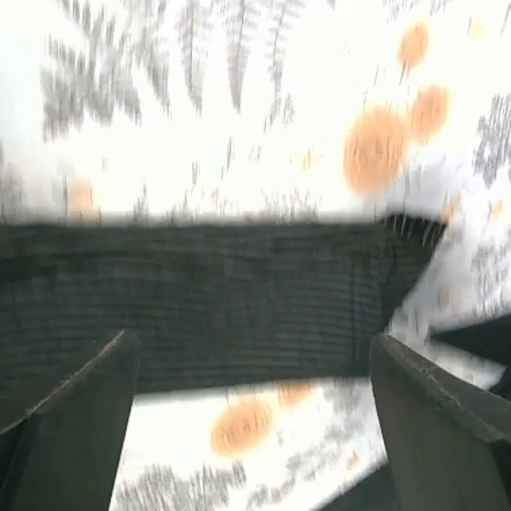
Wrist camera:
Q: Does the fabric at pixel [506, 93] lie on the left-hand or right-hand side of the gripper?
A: right
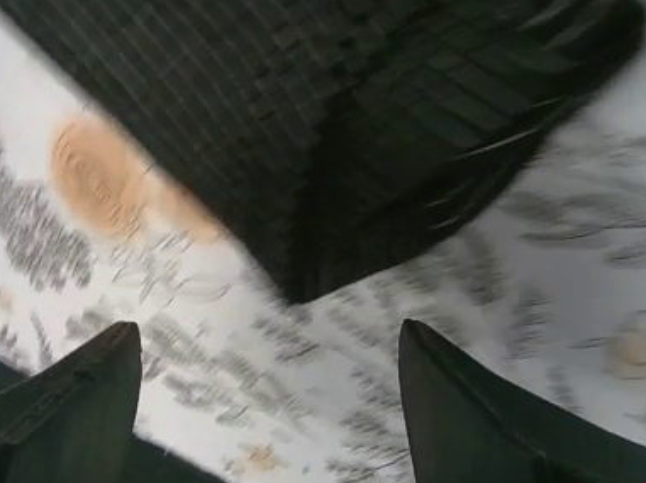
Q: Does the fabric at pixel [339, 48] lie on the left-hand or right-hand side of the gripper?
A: right
